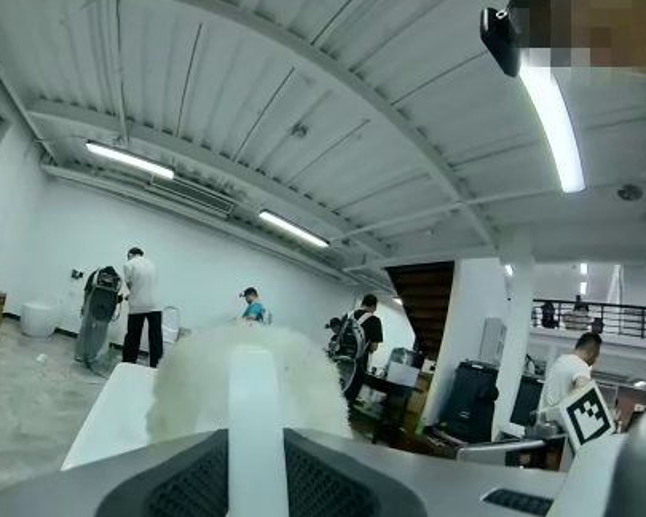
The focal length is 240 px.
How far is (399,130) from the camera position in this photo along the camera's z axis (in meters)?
1.863

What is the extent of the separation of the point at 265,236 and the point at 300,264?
3.386 feet

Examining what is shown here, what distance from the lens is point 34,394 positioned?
0.775m

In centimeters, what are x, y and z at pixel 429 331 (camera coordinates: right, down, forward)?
(221.6, 137.0, 481.7)

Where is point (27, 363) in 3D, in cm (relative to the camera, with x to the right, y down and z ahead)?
(-277.2, 85.6, 104.7)

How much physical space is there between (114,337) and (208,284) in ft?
5.917

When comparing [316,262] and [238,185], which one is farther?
[316,262]

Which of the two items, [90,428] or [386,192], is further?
[386,192]

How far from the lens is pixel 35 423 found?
0.574m

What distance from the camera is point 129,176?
294.0 cm

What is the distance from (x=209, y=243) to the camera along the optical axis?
12.880 ft

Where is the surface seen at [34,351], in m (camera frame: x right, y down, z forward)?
(-3.087, 0.854, 1.282)

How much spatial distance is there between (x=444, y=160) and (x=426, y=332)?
3662 millimetres

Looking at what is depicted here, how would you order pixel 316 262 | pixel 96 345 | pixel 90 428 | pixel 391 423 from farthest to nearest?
pixel 316 262
pixel 391 423
pixel 96 345
pixel 90 428

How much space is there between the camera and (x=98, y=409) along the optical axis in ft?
1.749

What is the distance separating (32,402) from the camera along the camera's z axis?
2.284ft

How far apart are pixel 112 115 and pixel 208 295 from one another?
9.774 feet

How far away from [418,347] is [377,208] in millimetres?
3301

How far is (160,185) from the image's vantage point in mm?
2932

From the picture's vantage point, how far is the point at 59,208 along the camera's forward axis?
241.4cm

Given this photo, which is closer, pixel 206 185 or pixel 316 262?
pixel 206 185

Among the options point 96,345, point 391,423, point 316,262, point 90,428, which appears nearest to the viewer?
point 90,428

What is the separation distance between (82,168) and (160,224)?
1631 mm
